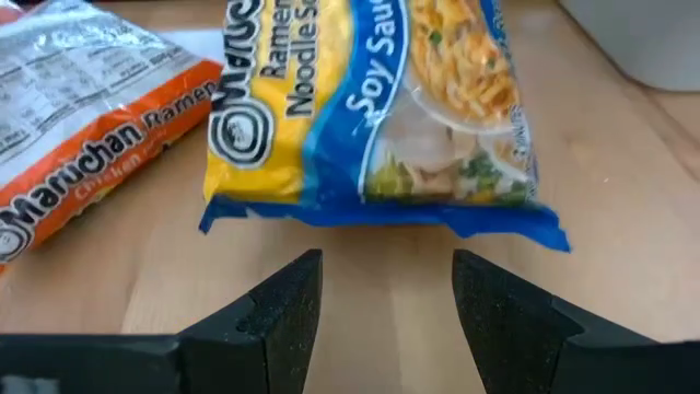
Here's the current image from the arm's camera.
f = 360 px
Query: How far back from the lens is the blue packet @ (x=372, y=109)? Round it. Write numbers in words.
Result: eleven centimetres
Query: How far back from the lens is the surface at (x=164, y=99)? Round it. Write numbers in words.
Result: fifteen centimetres
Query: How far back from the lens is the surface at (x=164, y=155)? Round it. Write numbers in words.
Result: seventeen centimetres
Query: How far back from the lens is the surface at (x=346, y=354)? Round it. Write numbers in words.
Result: twelve centimetres
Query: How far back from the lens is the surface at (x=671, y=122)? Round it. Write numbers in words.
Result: eighteen centimetres
